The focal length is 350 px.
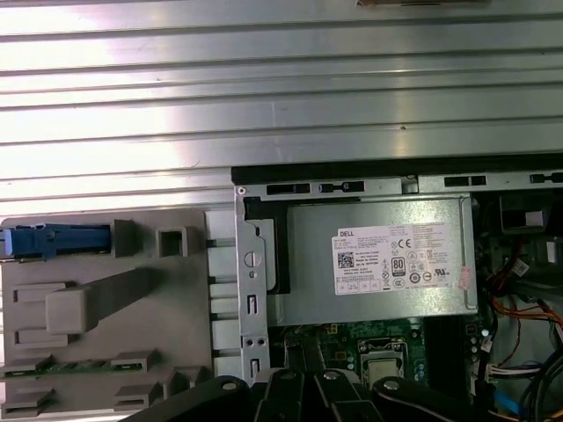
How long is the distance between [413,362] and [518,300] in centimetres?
12.3

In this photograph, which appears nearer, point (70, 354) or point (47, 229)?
point (47, 229)

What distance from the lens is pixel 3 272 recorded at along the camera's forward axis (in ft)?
1.20

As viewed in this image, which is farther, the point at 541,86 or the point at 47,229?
the point at 541,86

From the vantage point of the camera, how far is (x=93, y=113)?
1.251ft

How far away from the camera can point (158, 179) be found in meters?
0.38

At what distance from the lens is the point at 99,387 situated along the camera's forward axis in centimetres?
36.2

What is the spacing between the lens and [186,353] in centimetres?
36.8

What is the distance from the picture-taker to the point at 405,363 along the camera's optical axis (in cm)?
35.7

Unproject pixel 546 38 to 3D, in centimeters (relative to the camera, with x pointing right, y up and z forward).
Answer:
(30.4, 20.4, 39.6)

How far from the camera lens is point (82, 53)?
15.08 inches

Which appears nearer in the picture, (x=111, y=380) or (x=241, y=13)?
(x=111, y=380)

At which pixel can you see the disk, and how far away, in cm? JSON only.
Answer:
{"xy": [53, 242], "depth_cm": 24.9}

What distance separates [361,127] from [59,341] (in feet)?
1.29

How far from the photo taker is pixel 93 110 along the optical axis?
381 millimetres

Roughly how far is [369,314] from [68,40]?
1.389 ft

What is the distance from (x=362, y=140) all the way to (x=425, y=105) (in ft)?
0.27

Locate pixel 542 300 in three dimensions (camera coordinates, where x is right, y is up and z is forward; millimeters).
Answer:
(258, -84, 341)
